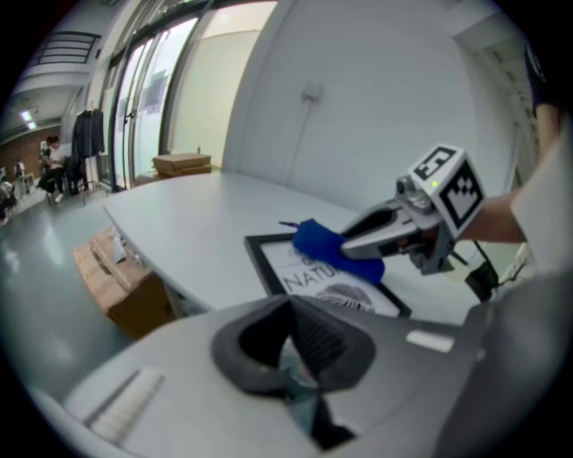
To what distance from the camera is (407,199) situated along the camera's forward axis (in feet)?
0.447

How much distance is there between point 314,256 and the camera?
0.582ft

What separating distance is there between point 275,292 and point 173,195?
338 millimetres

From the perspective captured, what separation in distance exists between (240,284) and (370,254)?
156mm

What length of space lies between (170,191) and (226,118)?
0.990 m

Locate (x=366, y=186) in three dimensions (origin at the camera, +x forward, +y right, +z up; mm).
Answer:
(609, 401, 215)

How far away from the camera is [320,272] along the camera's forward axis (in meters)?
0.166

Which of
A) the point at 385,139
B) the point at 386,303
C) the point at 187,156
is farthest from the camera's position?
the point at 187,156

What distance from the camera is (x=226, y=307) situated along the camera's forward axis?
10.5 cm

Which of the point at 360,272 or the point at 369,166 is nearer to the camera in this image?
the point at 360,272

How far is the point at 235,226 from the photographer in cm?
22.5

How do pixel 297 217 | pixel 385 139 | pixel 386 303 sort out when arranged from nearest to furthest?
pixel 386 303 < pixel 297 217 < pixel 385 139

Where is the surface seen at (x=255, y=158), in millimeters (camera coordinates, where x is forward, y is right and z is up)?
(643, -163, 365)

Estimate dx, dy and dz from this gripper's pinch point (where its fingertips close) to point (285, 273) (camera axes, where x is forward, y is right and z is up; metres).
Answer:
(0.040, -0.010, 0.003)

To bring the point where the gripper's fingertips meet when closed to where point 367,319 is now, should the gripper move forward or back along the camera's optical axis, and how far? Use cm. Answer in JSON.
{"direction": "back", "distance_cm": 5.4}

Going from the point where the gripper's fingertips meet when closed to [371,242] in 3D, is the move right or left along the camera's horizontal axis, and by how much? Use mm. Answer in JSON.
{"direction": "right", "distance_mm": 90}

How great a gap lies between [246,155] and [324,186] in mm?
436

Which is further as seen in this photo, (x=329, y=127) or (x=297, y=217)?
(x=329, y=127)

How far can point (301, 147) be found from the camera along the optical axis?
23.32 inches

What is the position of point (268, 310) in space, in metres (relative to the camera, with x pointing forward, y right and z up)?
(0.076, -0.012, -0.051)

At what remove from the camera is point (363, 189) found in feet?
2.025

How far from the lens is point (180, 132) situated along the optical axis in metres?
0.922

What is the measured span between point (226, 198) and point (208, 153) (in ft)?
3.361

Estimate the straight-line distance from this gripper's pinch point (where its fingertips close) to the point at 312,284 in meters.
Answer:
0.041

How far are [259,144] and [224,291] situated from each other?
0.700 m

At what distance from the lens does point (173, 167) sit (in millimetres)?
453

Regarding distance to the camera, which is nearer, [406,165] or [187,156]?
[406,165]
